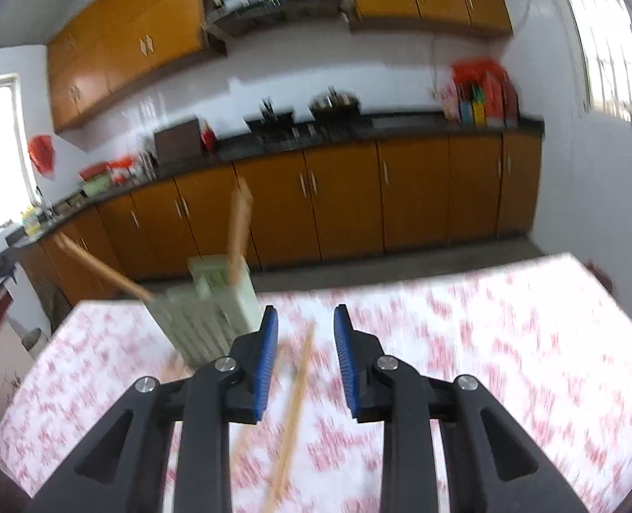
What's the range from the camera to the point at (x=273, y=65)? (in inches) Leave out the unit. 57.6
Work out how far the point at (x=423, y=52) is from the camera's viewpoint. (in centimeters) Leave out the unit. 136.3
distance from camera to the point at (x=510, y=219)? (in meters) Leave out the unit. 1.404
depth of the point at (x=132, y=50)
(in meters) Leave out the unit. 1.028
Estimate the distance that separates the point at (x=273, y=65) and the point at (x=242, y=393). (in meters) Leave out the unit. 1.944
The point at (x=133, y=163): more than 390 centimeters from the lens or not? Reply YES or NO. NO
